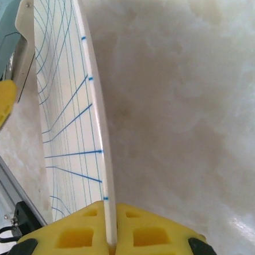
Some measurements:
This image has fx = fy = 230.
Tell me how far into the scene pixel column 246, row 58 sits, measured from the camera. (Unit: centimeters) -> 14.1 cm
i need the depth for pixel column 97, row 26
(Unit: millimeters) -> 218 mm
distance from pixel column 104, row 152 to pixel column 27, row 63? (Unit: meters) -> 0.277 m
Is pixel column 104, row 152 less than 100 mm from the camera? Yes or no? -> Yes
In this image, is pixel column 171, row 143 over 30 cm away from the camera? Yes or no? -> No
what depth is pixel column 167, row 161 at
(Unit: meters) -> 0.177 m
